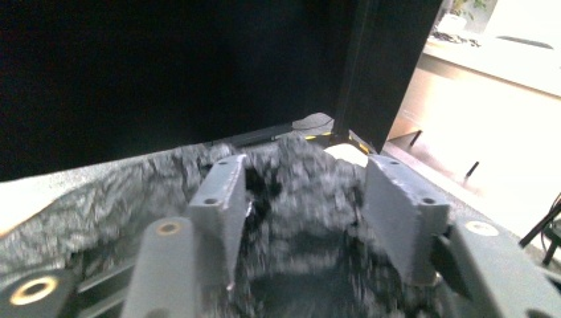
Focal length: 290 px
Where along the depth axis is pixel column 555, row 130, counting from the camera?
Roughly 4.1ft.
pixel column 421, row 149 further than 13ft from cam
No.
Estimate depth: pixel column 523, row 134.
Roughly 4.4ft.
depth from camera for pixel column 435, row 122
Roughly 5.7ft.
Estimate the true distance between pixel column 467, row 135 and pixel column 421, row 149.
Roughly 1.6ft.
